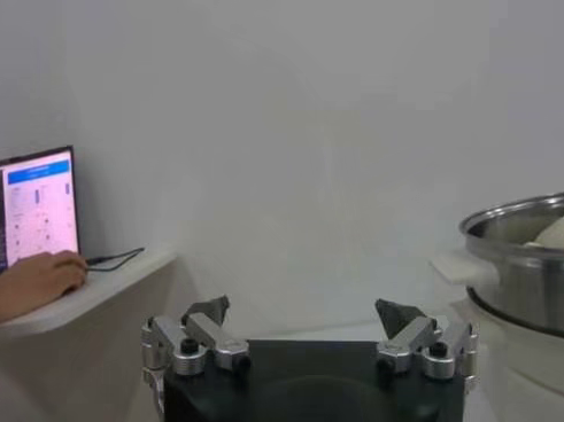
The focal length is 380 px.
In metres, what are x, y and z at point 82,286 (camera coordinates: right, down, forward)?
(-0.312, 0.117, 0.592)

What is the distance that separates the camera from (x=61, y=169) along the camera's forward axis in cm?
76.9

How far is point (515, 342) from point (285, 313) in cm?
48.0

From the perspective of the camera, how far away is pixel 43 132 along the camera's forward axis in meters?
0.801

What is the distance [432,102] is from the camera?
654mm

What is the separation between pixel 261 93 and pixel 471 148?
1.279ft

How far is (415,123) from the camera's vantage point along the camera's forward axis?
66.5 cm

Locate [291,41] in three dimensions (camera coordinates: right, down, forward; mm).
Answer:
(17, -306, 682)

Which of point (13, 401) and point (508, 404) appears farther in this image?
point (13, 401)

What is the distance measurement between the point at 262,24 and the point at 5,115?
587 mm

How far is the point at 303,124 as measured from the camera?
27.56 inches

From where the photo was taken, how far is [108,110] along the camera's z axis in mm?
767

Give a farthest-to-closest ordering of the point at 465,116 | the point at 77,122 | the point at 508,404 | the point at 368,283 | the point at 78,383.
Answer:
the point at 78,383 > the point at 77,122 > the point at 368,283 > the point at 465,116 > the point at 508,404

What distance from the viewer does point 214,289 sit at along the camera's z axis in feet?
2.557

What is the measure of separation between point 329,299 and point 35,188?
0.639 metres

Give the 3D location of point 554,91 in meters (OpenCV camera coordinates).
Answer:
(0.454, -0.200, 0.616)

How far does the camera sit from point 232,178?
74.0 centimetres

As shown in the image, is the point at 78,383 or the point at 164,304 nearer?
the point at 164,304

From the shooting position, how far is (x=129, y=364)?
84.2 cm

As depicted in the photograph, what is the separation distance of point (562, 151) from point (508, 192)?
0.106 metres

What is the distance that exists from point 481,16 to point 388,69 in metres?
0.169

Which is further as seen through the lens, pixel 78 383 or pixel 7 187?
pixel 78 383

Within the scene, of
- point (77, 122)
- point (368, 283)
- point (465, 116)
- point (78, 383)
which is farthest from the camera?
point (78, 383)
